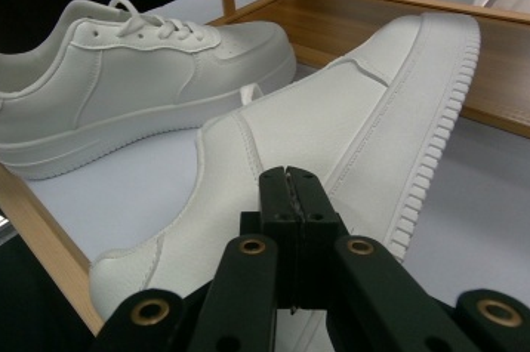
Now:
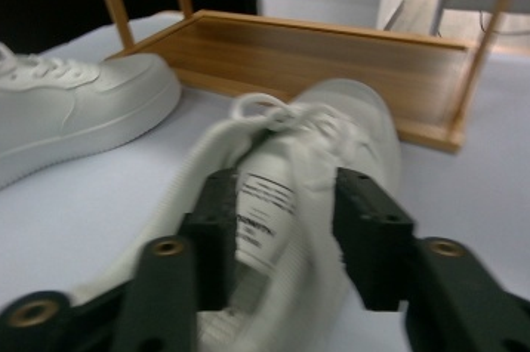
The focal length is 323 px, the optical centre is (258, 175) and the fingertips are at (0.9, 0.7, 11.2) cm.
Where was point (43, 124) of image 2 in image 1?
[161, 90]
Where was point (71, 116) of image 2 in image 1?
[189, 83]
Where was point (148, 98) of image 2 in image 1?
[266, 72]
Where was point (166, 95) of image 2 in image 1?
[283, 70]
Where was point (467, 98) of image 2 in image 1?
out of view
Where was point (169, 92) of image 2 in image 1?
[287, 67]
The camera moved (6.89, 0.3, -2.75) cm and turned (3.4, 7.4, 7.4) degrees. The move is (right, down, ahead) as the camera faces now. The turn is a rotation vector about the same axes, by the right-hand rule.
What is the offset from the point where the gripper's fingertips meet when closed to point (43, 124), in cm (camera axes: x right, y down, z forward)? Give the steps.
In image 1: (161, 90)
Lens distortion: small
Corrected for the turn = (161, 90) rotated by (-3.4, -7.4, -7.4) degrees = (106, 123)
Shift in x = 106 − 43 = 63 px
Pixels from centre = 106 − 258 = -152 px
Depth = (focal length × move right − pixels from centre × move ahead) ÷ shift = (323 × 6.89 − (-152) × (-2.75)) ÷ 63 = (2225.47 − 418) ÷ 63 = 1807.47 ÷ 63 = 28.7 cm
Right of the camera ≈ -19.3 cm
Down from the camera ≈ -4.5 cm
From the fingertips = (right, down, depth) − fingertips = (-19.3, -4.5, 28.7) − (0.9, 0.7, 11.2) = (-20.2, -5.2, 17.5) cm
Between the fingers? no
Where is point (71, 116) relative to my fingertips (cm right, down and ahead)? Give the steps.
In image 1: (189, 83)
Lens distortion: small
Corrected for the turn = (189, 83) rotated by (-3.4, -7.4, -7.4) degrees = (135, 113)
Shift in x = 135 − 71 = 64 px
Pixels from centre = 135 − 258 = -123 px
Depth = (focal length × move right − pixels from centre × move ahead) ÷ shift = (323 × 6.89 − (-123) × (-2.75)) ÷ 64 = (2225.47 − 338.25) ÷ 64 = 1887.22 ÷ 64 = 29.5 cm
Right of the camera ≈ -17.2 cm
Down from the camera ≈ -5.5 cm
From the fingertips = (right, down, depth) − fingertips = (-17.2, -5.5, 29.5) − (0.9, 0.7, 11.2) = (-18.1, -6.2, 18.3) cm
Between the fingers? no
